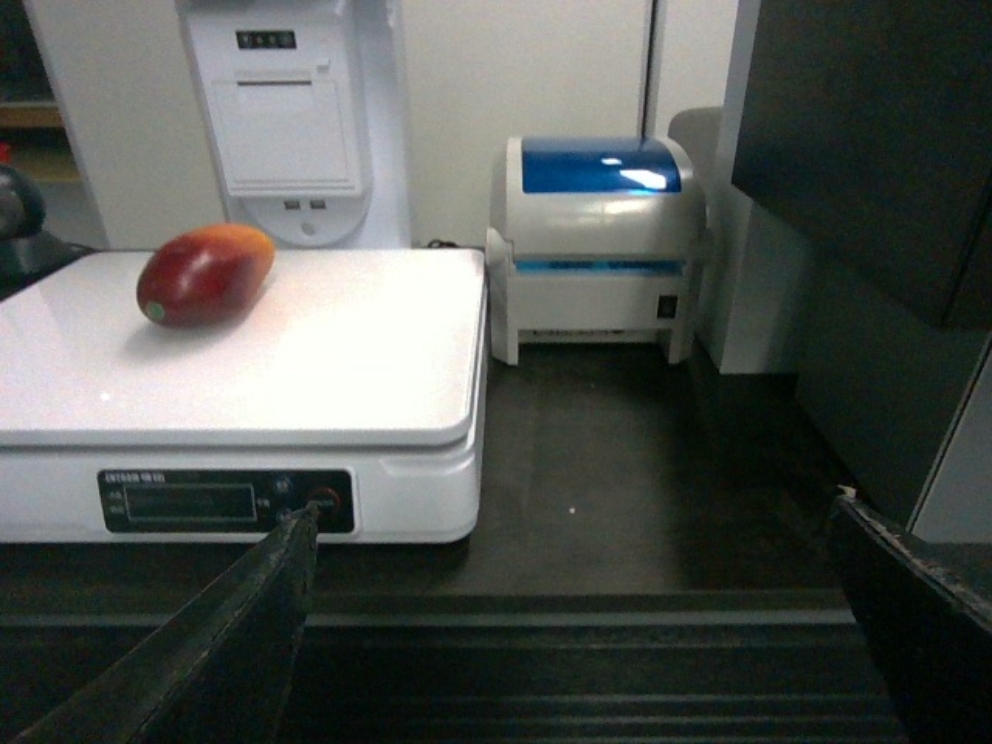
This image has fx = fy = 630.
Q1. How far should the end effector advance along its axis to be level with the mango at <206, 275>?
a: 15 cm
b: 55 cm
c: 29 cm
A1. c: 29 cm

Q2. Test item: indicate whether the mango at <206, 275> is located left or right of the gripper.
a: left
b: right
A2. a: left

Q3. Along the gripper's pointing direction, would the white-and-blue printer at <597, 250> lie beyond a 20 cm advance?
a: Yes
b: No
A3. a: Yes

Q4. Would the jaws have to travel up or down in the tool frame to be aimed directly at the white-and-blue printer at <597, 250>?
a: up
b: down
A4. b: down

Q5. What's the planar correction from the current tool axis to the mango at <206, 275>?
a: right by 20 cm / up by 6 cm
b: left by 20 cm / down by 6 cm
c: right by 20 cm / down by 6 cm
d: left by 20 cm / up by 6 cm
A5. b: left by 20 cm / down by 6 cm

